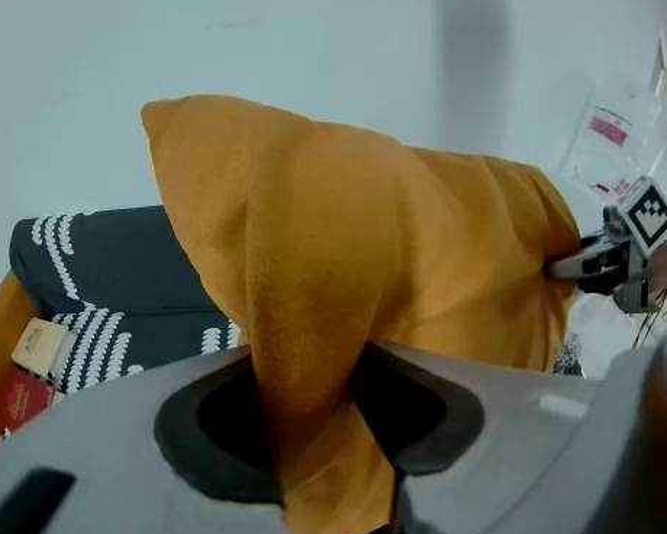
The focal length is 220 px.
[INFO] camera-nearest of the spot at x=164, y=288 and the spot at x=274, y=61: The spot at x=274, y=61
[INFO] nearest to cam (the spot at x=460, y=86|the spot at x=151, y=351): The spot at x=460, y=86
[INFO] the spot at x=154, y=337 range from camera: 49.1 centimeters
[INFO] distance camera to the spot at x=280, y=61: 28.5 centimeters
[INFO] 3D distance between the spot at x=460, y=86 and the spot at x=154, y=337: 102.9 centimeters
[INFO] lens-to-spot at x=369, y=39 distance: 28.4 centimeters
